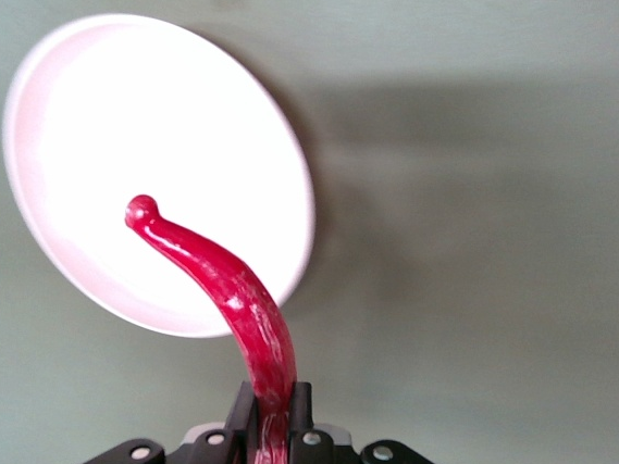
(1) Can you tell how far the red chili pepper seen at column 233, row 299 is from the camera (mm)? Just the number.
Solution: 137
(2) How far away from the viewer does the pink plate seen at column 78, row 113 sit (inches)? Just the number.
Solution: 10.1
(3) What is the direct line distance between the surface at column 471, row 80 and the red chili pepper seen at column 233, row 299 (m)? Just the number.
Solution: 0.160
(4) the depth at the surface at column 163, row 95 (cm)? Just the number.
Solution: 24.2
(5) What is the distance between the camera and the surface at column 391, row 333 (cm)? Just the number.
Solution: 27.9
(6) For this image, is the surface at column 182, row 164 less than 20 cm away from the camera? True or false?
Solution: False.
